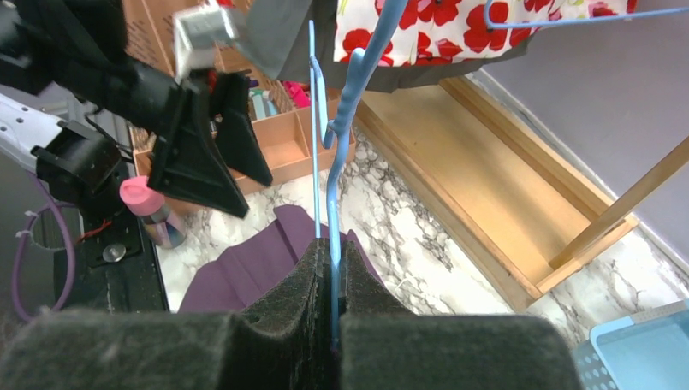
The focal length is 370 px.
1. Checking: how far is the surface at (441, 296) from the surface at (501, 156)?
around 30.4 centimeters
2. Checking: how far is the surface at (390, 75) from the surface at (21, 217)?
around 60.6 centimeters
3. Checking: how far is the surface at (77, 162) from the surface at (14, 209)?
around 21.5 centimeters
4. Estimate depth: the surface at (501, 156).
around 67.2 centimeters
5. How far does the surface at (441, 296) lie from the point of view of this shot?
around 51.7 centimeters
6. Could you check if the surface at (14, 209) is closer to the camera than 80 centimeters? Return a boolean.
true
